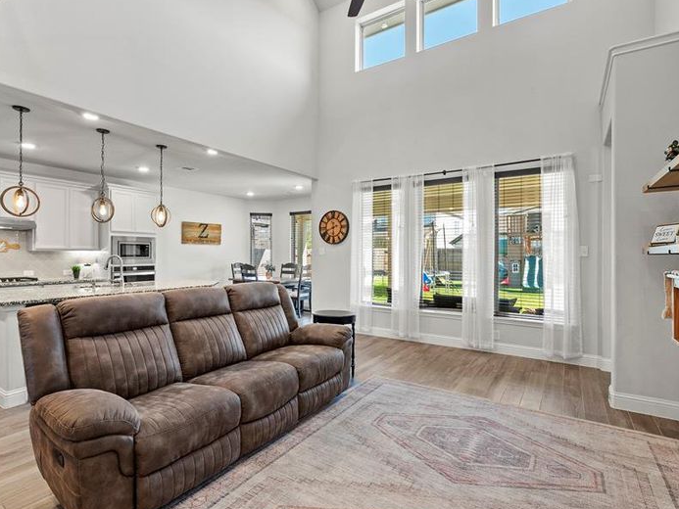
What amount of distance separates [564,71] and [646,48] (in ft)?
5.15

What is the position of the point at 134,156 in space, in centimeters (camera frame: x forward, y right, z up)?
(531, -295, 142)

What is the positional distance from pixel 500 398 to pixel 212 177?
575cm

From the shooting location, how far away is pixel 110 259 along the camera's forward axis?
4.64 m

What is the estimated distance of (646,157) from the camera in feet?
9.93

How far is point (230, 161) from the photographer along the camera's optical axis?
545cm

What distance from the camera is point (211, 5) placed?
4.57m

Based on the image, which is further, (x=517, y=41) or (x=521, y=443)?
(x=517, y=41)

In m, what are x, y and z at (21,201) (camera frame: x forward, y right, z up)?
(3.69, -3.18, 0.53)

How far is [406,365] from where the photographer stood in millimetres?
4328

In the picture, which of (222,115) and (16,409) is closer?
(16,409)

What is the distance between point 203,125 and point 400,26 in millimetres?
3683

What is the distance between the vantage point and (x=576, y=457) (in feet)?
7.89

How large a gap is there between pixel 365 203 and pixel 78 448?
193 inches

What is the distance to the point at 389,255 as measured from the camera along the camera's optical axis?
230 inches

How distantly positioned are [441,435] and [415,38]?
5.46m

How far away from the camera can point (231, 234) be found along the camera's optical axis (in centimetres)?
922

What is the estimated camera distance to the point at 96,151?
5044 mm

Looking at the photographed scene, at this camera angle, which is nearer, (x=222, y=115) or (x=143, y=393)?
(x=143, y=393)

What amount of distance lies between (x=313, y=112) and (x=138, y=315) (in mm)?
4923

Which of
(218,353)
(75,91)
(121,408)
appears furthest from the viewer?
(75,91)

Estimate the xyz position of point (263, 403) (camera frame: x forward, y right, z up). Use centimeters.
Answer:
(239, -49, -96)

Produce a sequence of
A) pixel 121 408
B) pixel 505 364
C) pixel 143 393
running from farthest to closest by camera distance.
pixel 505 364
pixel 143 393
pixel 121 408
